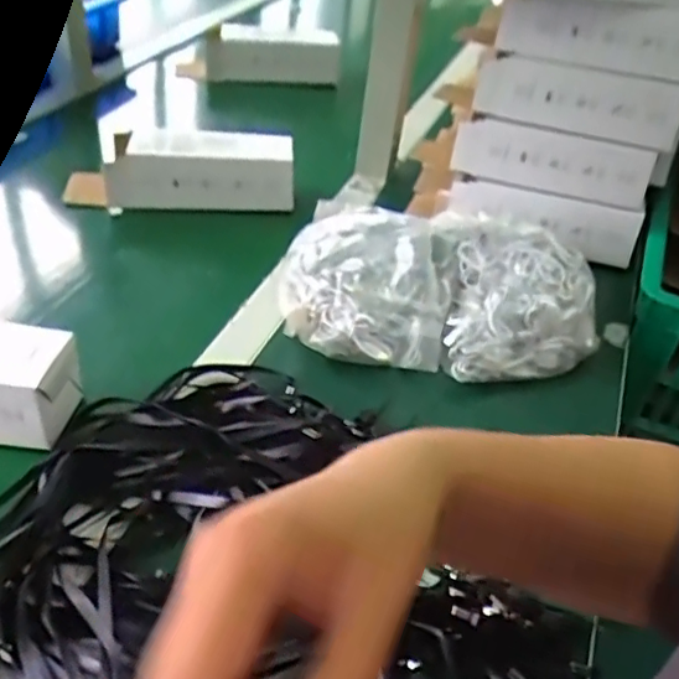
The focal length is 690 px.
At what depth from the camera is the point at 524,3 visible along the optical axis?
74.1cm

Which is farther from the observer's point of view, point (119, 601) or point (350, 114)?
point (350, 114)

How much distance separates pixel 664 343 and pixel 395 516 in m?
0.492

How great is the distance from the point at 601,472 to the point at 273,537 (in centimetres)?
20.3

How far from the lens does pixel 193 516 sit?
44.3cm

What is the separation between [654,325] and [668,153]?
0.175 m

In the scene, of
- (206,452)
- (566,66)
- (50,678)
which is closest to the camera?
(50,678)

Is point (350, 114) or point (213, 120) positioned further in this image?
point (213, 120)

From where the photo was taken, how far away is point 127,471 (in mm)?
467

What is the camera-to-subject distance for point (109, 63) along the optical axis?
1005 millimetres

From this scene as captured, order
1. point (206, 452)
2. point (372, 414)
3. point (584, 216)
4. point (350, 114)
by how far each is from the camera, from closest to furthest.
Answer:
1. point (206, 452)
2. point (372, 414)
3. point (584, 216)
4. point (350, 114)

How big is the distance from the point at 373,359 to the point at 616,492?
0.267 m

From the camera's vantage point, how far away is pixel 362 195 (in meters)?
0.834

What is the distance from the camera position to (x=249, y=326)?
606 mm

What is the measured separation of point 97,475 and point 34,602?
8.7 centimetres

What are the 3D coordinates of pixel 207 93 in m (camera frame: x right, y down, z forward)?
(-0.209, -0.390, 1.098)

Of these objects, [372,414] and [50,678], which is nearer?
[50,678]

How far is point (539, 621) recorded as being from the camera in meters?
0.417

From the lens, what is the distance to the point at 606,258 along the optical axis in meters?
0.727

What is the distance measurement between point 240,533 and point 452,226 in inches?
20.82

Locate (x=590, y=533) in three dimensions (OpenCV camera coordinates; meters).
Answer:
(0.115, 0.089, 0.318)

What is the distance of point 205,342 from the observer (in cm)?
62.2

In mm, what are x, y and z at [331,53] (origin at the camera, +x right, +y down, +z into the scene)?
(-12, -415, 1006)
